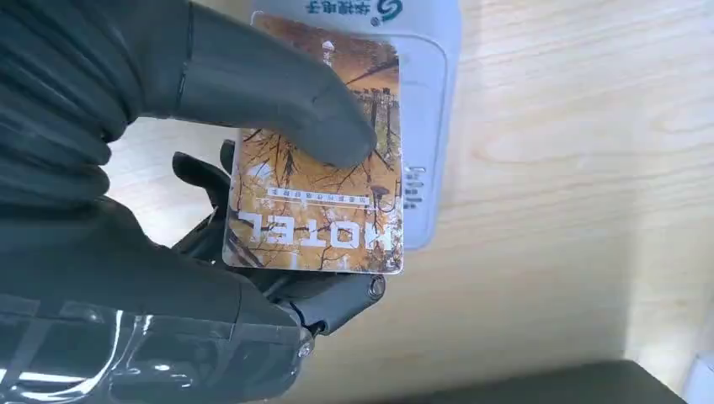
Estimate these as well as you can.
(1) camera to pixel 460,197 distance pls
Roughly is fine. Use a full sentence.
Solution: The z-distance from the camera to pixel 460,197 is 0.20 m.
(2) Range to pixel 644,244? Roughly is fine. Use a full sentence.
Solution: Measured from the camera, pixel 644,244 is 0.22 m away.
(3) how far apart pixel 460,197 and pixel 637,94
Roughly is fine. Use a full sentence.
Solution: The direct distance between pixel 460,197 and pixel 637,94 works out to 0.10 m.
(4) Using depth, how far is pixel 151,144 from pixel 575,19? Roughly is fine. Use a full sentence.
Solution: Pixel 151,144 and pixel 575,19 sit about 0.21 m from each other.
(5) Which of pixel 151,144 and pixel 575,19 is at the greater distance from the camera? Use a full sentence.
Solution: When pixel 151,144 and pixel 575,19 are compared by camera distance, the farther is pixel 151,144.
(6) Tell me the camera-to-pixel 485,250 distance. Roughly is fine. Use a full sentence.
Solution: Looking through the camera, pixel 485,250 is about 0.22 m away.
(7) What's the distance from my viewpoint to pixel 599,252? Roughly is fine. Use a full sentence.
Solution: Pixel 599,252 has a depth from the camera of 0.22 m.
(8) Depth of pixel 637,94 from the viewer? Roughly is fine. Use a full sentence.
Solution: The depth of pixel 637,94 is 0.18 m.
